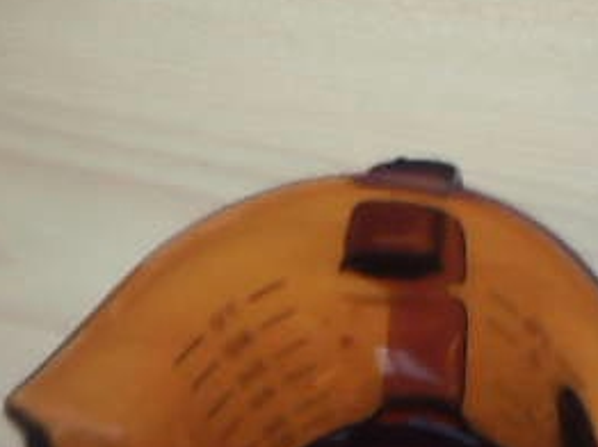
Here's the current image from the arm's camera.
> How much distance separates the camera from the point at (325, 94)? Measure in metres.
approximately 0.23 metres
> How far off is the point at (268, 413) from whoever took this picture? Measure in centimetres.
approximately 14 centimetres
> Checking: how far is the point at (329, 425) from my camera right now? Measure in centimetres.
approximately 15 centimetres
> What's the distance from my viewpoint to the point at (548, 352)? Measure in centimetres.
approximately 12 centimetres
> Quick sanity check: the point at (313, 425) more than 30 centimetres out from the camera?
nope
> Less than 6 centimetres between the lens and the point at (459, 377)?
nope
